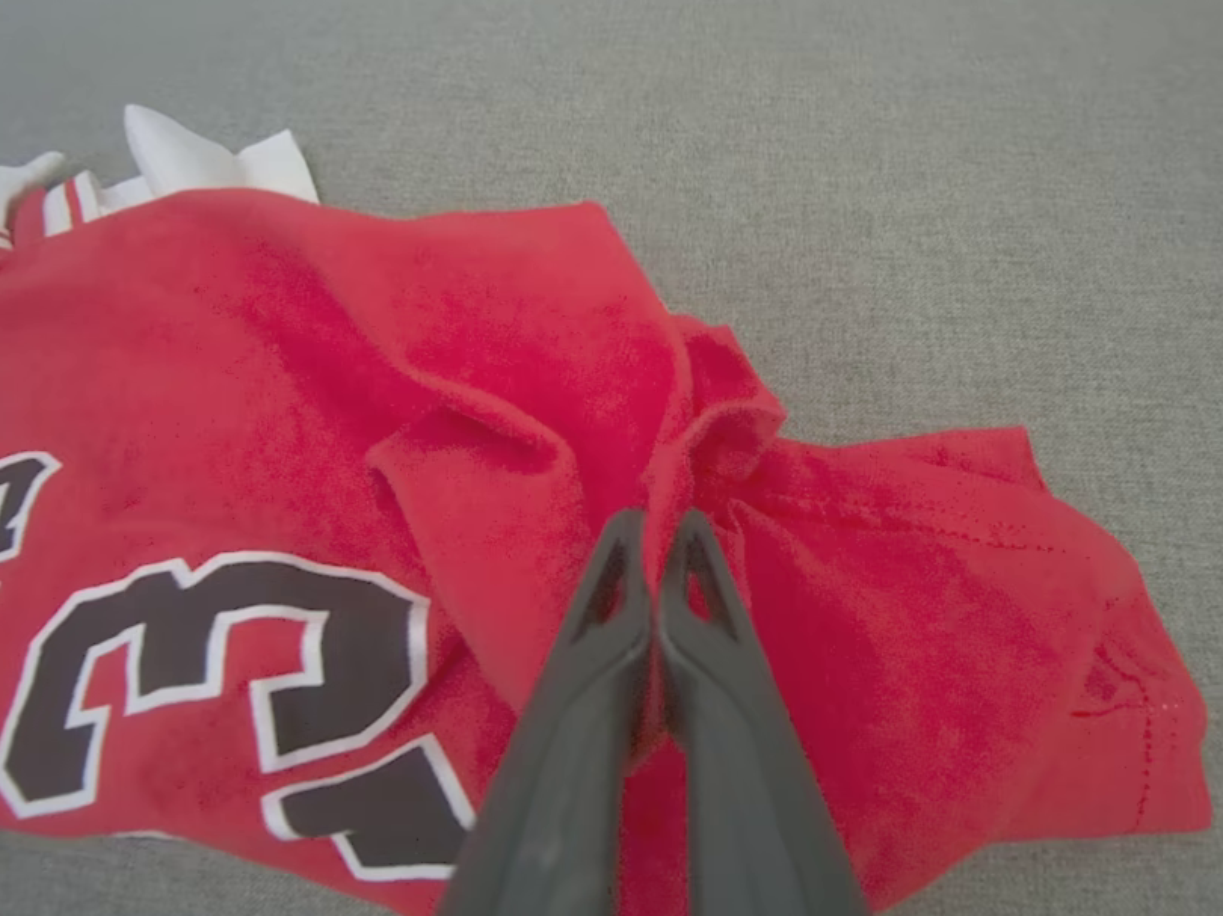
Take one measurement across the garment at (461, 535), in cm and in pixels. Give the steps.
Real span ≈ 13.8 cm
Edge pixels: (382, 904), (531, 210)
Apparent span = sqrt((531 - 382)^2 + (904 - 210)^2) = 710 px
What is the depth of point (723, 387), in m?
0.145
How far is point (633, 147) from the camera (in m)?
0.220
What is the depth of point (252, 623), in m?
0.131
